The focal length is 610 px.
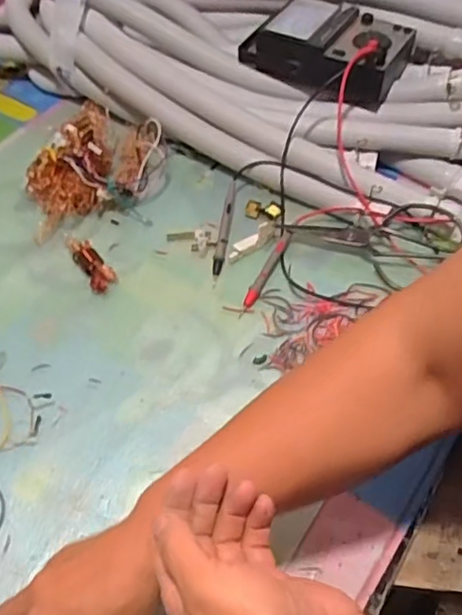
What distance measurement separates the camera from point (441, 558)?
49.3 centimetres

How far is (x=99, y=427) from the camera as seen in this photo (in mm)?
547

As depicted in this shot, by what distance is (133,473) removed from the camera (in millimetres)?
515

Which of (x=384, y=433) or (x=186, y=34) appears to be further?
(x=186, y=34)

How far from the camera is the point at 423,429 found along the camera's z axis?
35.4 cm

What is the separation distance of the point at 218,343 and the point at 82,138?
0.914 ft

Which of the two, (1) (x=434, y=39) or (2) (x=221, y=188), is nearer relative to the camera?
(2) (x=221, y=188)

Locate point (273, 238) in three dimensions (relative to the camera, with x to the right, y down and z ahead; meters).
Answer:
(0.046, -0.072, 0.693)

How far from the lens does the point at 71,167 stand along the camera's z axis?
0.678 metres

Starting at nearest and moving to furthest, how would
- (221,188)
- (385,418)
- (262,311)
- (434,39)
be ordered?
(385,418) < (262,311) < (221,188) < (434,39)

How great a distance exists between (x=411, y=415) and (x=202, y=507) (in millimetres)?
132

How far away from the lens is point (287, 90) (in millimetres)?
777

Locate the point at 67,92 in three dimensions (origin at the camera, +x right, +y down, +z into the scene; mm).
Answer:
(-214, -274, 830)

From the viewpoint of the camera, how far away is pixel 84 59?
30.25 inches

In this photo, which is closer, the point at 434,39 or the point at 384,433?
the point at 384,433

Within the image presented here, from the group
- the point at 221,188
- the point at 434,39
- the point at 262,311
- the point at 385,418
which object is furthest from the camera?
the point at 434,39

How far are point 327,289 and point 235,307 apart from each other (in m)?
0.100

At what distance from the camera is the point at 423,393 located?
0.346 m

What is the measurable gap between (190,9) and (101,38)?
5.20 inches

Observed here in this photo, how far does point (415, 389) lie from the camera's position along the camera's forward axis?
346 millimetres

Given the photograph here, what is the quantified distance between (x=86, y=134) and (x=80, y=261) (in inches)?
5.68

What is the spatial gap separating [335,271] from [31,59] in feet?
1.578

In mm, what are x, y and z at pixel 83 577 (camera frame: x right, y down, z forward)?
(-93, 170, 363)
